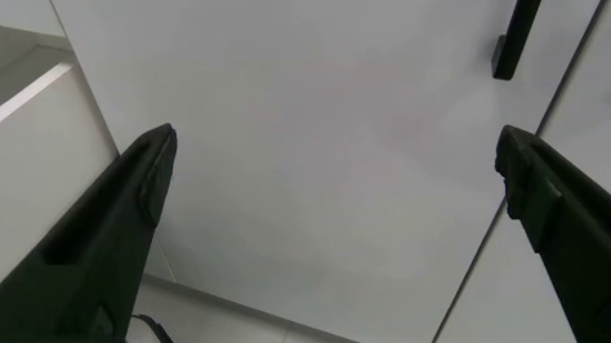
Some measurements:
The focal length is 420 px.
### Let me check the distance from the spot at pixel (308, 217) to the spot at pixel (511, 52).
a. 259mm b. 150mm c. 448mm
a

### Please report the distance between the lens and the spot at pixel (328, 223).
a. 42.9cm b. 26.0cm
a

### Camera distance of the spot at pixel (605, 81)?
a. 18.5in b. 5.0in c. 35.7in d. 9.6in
d

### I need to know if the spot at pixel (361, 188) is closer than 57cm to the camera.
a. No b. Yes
b

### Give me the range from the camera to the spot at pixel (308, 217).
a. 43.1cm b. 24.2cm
a

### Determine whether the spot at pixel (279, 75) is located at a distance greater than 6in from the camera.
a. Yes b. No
a

